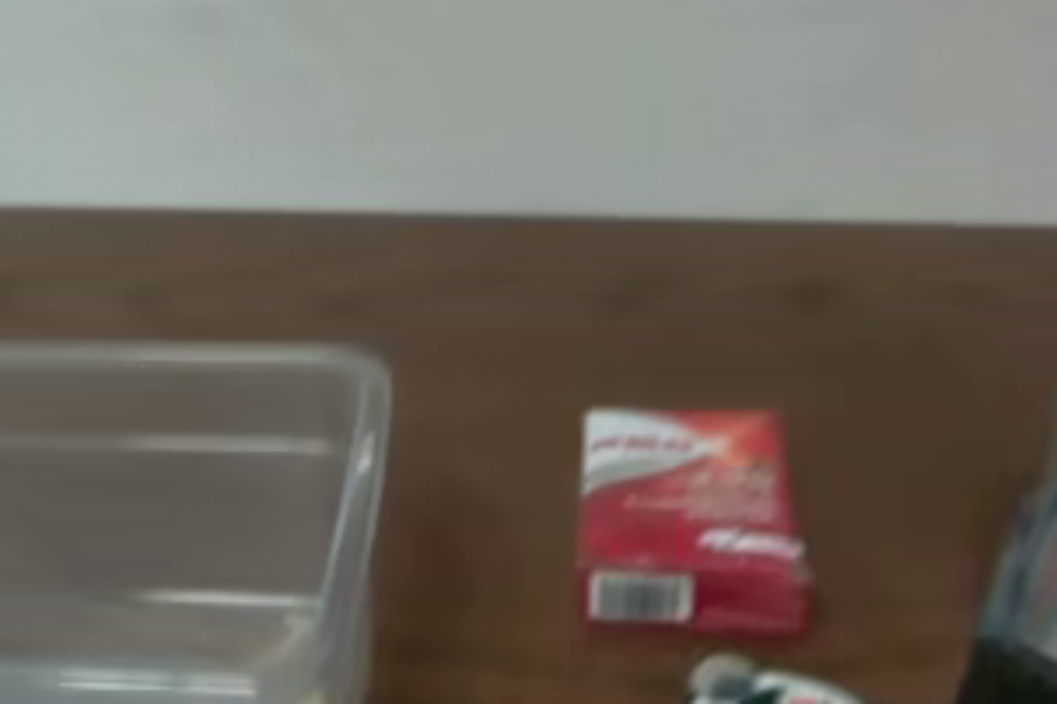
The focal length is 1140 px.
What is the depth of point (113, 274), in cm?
60.2
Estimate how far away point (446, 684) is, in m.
0.354
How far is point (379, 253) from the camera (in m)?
0.604
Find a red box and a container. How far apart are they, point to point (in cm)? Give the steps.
Red box: pixel (694, 555), depth ≈ 34.8 cm
Container: pixel (57, 523), depth ≈ 38.6 cm
Gap across the image ≈ 20.6 cm
Depth gap = 38.6 - 34.8 = 3.8 cm
Total distance = sqrt(gap across the image^2 + depth gap^2) = sqrt(20.6^2 + 3.8^2) = 20.9 cm
